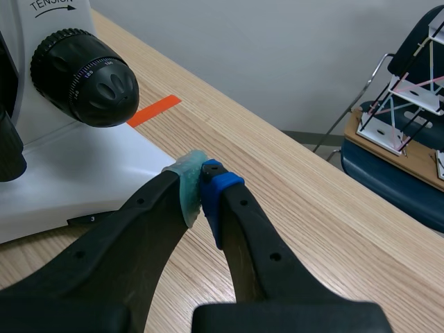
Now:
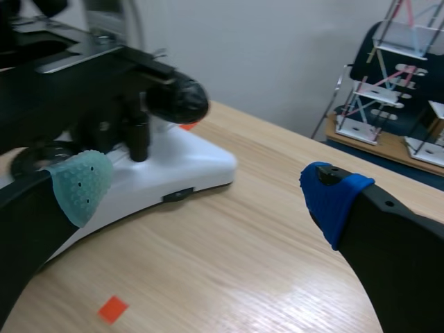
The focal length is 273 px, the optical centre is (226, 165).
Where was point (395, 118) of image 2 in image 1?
[431, 127]
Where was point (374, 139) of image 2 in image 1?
[399, 149]
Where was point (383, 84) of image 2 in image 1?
[427, 86]
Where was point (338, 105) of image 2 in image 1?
[366, 100]
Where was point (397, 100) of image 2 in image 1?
[438, 108]
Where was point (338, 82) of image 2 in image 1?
[373, 74]
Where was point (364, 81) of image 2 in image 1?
[404, 78]
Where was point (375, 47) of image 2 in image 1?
[429, 37]
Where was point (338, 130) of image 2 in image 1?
[360, 130]
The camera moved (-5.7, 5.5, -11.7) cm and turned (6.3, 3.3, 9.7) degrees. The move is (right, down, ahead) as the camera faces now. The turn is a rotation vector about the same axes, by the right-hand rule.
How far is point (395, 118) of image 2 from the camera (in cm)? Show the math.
Match in image 1: (431, 127)
Lens distortion: small
With the camera's turn undone = (431, 127) rotated by (-6.3, -3.3, -9.7) degrees = (398, 127)
Shift in y = 127 - 118 = 9 px, too small to triangulate
Estimated depth: about 117.8 cm
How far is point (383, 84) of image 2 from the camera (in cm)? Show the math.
Match in image 1: (427, 86)
Lens distortion: small
With the camera's turn undone = (427, 86) rotated by (-6.3, -3.3, -9.7) degrees = (386, 91)
Shift in y = 91 - 84 = 7 px, too small to triangulate
Estimated depth: about 111.5 cm
